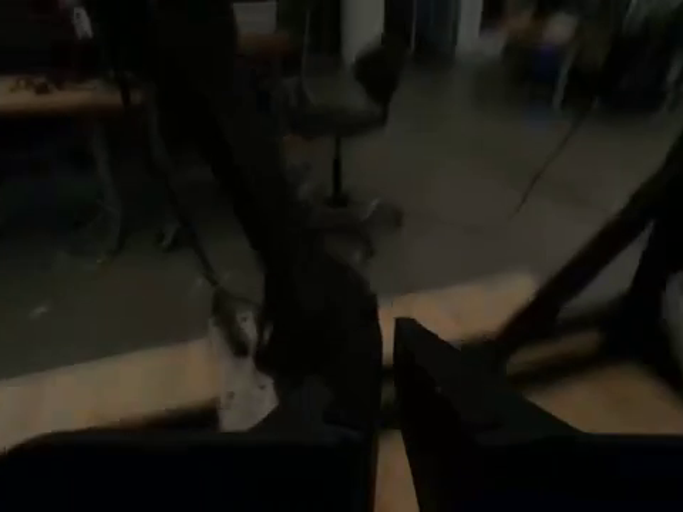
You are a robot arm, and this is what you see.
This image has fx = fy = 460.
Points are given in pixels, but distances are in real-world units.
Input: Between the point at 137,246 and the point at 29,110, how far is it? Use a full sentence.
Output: The distance of the point at 29,110 from the point at 137,246 is about 0.8 meters.
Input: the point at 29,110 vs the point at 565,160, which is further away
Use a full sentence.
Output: Ranking the point at 29,110 and the point at 565,160 by depth, the farther comes out as the point at 565,160.
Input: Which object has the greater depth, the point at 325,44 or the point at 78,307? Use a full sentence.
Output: Checking the point at 325,44 against the point at 78,307, the farther from the camera turns out to be the point at 325,44.
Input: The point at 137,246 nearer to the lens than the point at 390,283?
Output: no
